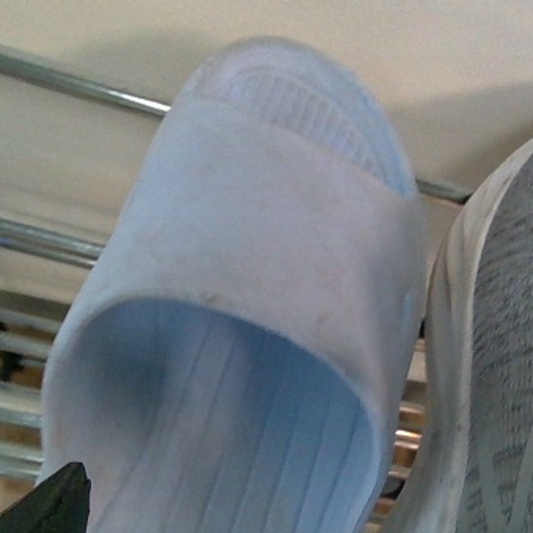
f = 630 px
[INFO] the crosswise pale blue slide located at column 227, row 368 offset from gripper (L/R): Left 26 mm.
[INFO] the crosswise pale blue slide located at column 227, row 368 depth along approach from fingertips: 59 mm.
